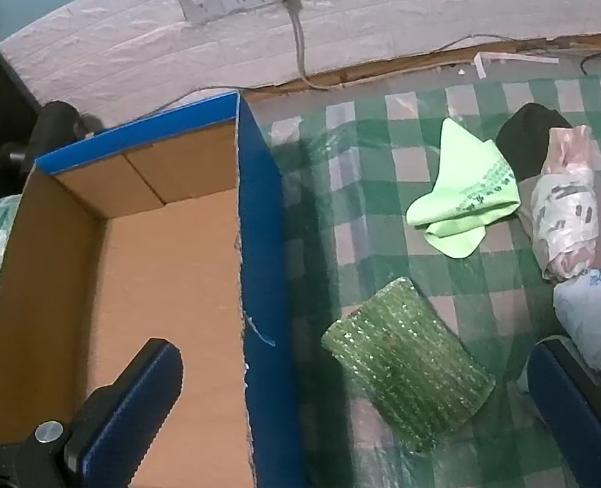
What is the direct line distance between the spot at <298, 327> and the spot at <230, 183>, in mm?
153 millimeters
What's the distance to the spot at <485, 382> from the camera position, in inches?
10 inches
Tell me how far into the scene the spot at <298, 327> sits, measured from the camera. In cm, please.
32 centimeters
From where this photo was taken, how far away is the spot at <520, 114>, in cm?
31 centimeters
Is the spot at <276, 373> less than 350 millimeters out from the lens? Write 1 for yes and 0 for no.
1
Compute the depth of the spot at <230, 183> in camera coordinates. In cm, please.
39 centimeters
